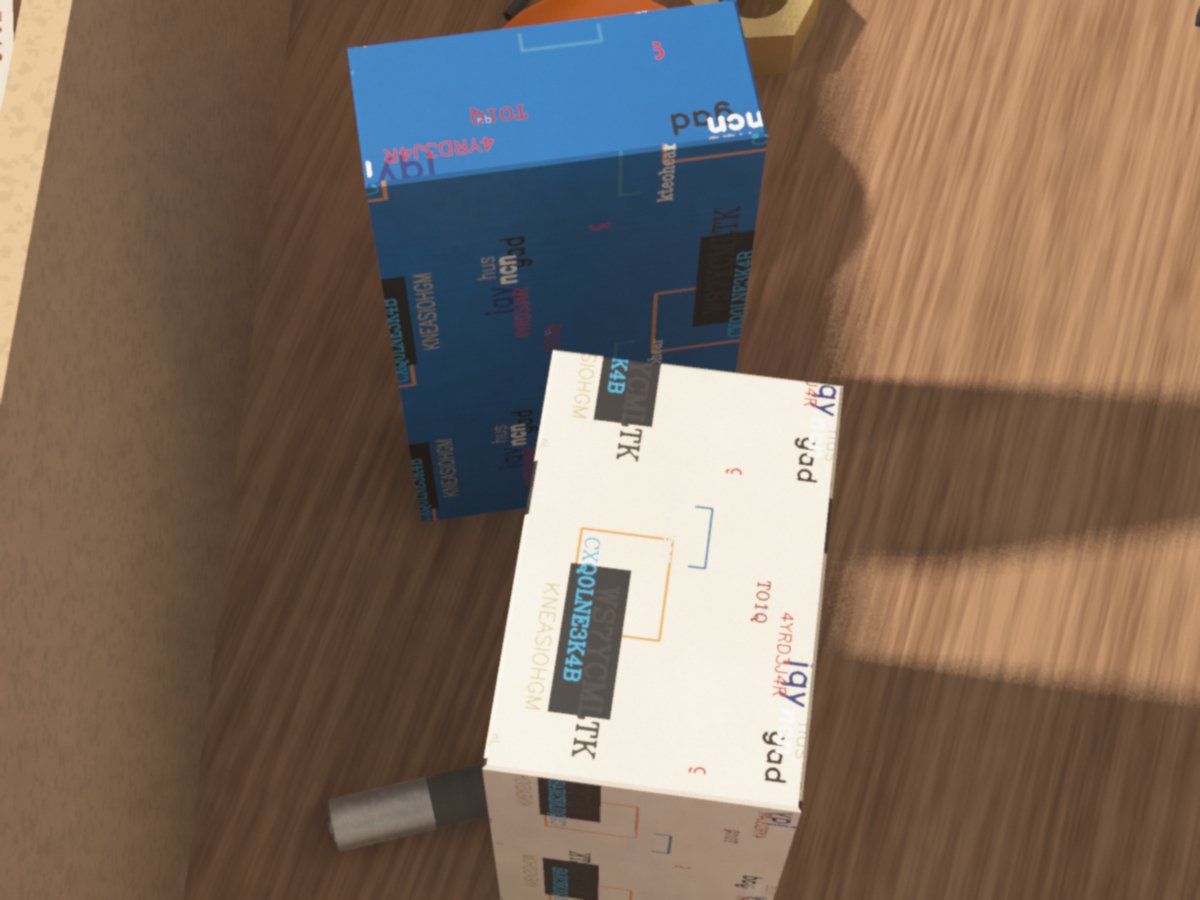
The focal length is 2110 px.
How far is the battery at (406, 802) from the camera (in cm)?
55.7
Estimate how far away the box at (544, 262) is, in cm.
49.4
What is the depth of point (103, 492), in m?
0.461
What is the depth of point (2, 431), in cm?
38.4
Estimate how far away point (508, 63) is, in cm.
46.8
